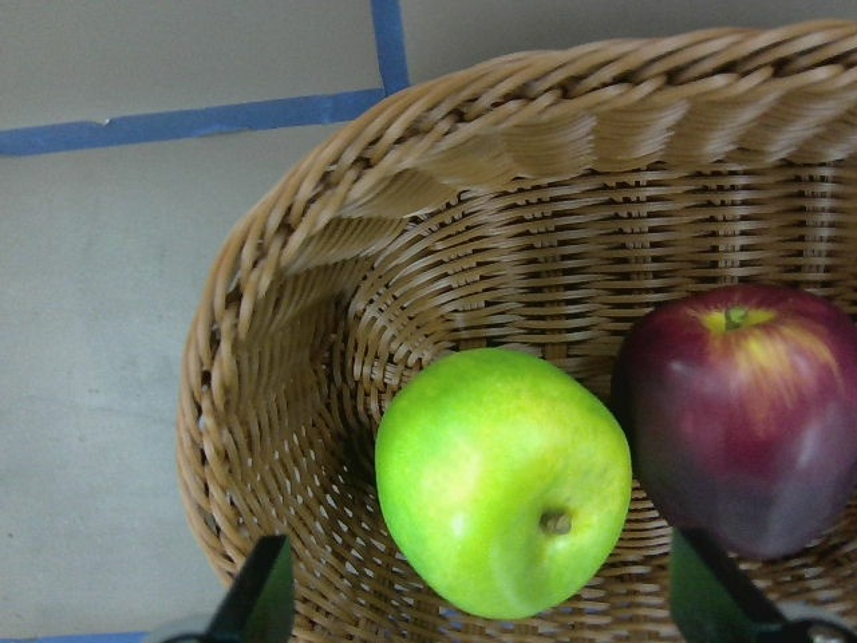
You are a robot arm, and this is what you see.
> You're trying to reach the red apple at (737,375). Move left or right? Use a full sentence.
To reach the red apple at (737,375), the hand has to go right.
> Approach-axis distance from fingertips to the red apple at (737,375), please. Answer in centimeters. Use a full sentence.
Measured along the approach axis, the fingertips are short of the red apple at (737,375) by 3.0 centimeters.
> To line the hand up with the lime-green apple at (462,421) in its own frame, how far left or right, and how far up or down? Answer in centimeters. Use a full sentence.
The alignment correction needed for the lime-green apple at (462,421) in the tool frame is 0.2 centimeters left and 2.4 centimeters up.
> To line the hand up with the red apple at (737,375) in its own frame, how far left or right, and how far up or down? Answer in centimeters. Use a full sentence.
To line the gripper up with the red apple at (737,375) in its own frame, it should move 7.9 centimeters right and 3.8 centimeters up.
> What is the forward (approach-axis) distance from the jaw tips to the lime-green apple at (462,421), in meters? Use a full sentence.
Ignoring sideways offset, the lime-green apple at (462,421) is ahead of the fingertips along the gripper's axis by 0.032 meters.
